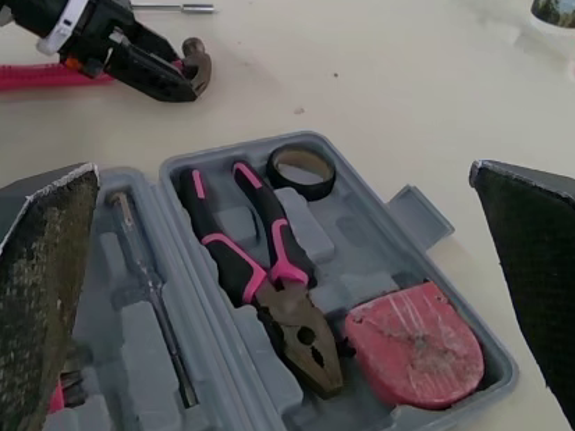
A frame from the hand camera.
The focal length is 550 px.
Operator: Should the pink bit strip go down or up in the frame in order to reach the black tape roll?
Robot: up
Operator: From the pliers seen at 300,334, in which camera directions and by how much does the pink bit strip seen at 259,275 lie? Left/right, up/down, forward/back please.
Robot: 1.8 cm left, 2.4 cm up and 1.6 cm forward
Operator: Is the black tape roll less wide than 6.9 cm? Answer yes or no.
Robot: yes
